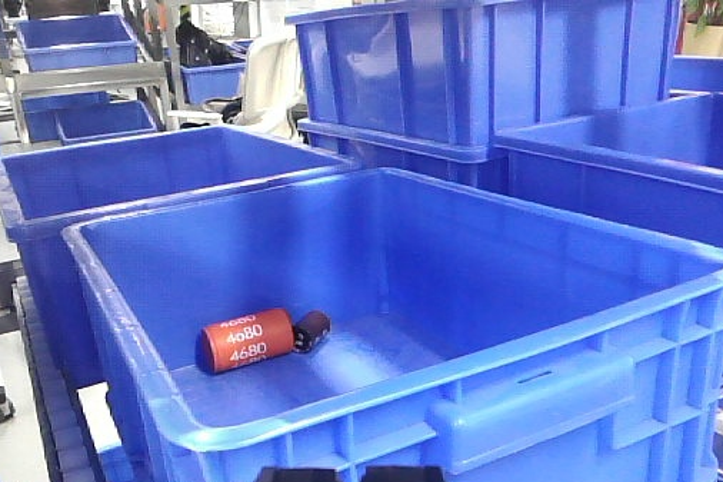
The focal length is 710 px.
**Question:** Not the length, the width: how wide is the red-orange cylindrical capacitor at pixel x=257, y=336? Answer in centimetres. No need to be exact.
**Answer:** 4

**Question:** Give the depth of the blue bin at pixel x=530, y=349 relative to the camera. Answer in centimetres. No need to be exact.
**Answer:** 31

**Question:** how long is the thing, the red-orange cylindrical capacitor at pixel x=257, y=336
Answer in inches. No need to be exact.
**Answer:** 3

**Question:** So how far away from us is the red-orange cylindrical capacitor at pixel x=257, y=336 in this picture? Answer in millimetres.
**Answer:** 657

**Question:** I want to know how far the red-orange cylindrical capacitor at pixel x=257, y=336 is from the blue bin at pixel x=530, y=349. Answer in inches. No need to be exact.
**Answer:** 15

